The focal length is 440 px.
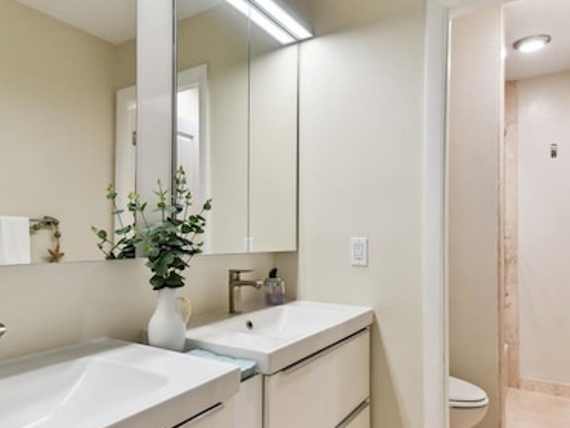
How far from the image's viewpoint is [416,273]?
70.6 inches

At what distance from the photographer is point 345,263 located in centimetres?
195

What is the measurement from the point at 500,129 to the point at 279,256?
1.34 meters

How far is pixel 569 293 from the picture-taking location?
138 inches

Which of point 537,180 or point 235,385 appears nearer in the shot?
point 235,385

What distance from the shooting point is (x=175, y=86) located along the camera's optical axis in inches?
60.2

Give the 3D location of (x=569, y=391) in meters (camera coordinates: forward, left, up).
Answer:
(3.42, -2.04, -1.30)

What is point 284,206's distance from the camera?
6.71ft

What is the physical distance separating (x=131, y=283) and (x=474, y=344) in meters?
1.89

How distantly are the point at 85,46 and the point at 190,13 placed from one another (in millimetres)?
528

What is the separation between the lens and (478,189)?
246 centimetres

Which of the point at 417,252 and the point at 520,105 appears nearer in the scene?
the point at 417,252

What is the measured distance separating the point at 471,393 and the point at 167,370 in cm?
166

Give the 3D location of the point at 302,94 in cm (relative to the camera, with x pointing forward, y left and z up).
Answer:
(211, -7, 56)

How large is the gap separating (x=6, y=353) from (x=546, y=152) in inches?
150

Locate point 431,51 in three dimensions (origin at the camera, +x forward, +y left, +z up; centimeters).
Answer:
(177, -55, 62)

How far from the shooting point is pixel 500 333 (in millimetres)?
2437

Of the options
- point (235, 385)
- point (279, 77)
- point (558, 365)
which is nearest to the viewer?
point (235, 385)

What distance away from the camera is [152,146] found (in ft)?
4.67

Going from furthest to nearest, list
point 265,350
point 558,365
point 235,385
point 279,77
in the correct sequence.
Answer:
point 558,365 > point 279,77 > point 265,350 > point 235,385

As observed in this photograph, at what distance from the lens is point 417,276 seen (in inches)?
70.5

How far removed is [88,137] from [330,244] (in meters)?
1.15

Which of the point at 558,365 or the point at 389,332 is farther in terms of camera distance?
the point at 558,365
